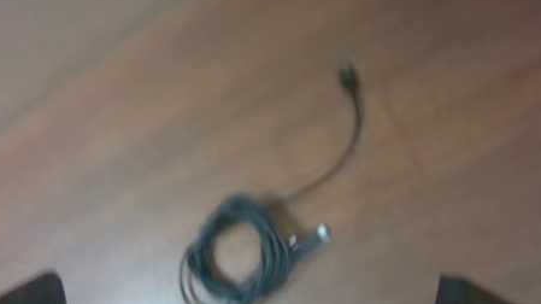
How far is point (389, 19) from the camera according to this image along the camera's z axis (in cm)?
38.7

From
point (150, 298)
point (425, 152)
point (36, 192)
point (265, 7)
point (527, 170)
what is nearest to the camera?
point (527, 170)

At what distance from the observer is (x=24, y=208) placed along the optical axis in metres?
0.531

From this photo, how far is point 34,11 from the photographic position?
494 mm

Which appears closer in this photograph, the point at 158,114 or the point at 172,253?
the point at 172,253

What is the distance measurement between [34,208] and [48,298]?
51.9cm

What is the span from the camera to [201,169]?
0.422 metres

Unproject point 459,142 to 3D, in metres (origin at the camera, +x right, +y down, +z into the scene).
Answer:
(0.152, -0.007, 0.319)

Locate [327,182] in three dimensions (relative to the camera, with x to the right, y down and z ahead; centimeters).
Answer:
(5.1, 2.8, 35.5)

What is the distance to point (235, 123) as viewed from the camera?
0.423 meters

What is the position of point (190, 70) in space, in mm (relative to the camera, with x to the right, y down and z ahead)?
(-99, -101, 482)

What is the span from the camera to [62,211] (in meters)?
0.494

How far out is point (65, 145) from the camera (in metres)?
0.541

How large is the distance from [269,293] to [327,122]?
0.542ft

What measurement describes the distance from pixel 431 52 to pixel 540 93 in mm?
91

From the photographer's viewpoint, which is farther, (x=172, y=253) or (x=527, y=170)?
(x=172, y=253)

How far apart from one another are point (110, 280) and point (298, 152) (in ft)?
0.821

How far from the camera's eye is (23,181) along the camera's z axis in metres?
0.554

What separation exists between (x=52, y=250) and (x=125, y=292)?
14.1 cm

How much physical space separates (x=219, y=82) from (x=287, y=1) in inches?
4.81

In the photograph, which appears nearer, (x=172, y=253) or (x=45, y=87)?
(x=172, y=253)

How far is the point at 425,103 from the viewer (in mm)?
342

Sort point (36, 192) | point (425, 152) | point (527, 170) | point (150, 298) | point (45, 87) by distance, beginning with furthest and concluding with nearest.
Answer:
1. point (45, 87)
2. point (36, 192)
3. point (150, 298)
4. point (425, 152)
5. point (527, 170)
